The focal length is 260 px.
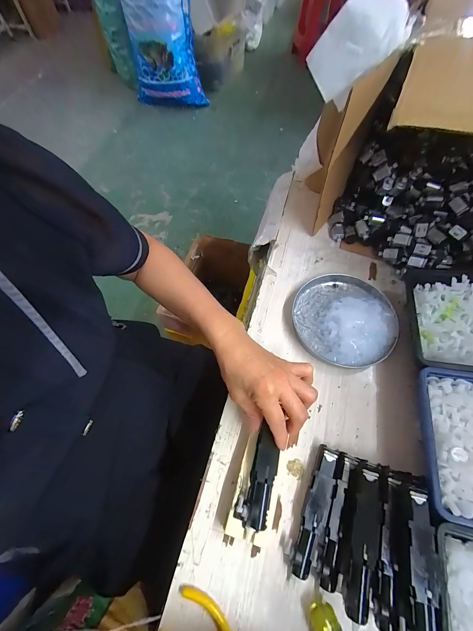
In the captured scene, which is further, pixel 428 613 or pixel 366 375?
pixel 366 375

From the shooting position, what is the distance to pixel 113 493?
0.330 metres

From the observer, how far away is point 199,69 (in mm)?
2042

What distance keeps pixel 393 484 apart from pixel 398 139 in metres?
0.446

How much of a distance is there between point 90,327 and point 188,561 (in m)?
0.257

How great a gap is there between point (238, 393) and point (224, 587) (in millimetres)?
190

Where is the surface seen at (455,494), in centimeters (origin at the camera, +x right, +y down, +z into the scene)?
(20.3, 16.6, 24.0)

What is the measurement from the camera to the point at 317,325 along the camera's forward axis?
15.04 inches

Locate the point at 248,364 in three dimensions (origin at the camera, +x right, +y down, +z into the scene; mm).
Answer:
(12, 50, 266)

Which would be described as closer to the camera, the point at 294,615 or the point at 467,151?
the point at 294,615

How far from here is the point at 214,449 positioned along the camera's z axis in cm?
31.2

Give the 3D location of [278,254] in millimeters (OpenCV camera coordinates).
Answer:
(71, -104, 444)

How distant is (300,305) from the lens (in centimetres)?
39.8

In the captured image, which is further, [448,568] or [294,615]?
[294,615]

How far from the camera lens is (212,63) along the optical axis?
1949mm

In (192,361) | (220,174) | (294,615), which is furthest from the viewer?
(220,174)

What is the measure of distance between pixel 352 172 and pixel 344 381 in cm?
33.0

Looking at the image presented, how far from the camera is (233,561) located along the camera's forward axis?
0.267 metres

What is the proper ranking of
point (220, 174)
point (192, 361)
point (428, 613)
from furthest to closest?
point (220, 174), point (192, 361), point (428, 613)

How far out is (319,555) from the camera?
26.0 cm

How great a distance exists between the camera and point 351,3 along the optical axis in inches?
12.09

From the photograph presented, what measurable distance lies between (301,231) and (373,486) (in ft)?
1.249

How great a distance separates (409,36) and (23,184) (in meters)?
0.462
